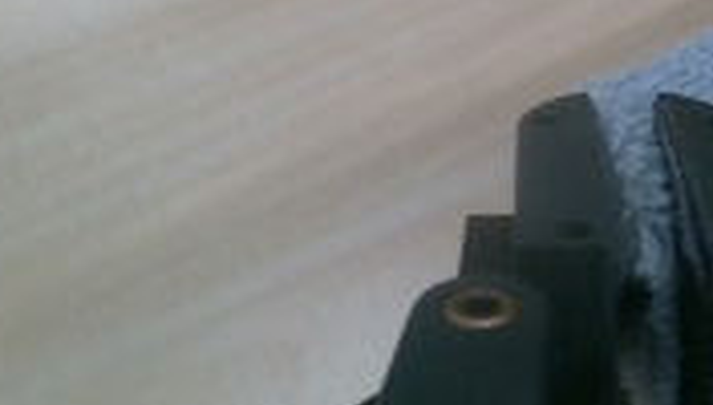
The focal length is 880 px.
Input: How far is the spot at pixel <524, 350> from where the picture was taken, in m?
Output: 0.069 m
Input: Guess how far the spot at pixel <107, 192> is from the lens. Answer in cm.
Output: 16.5 cm
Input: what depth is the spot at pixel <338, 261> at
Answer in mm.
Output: 163 mm
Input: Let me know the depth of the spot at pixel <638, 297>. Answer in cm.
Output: 9.4 cm
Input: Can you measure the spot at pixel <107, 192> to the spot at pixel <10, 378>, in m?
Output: 0.034 m
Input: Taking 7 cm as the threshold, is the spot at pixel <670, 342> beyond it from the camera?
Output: yes
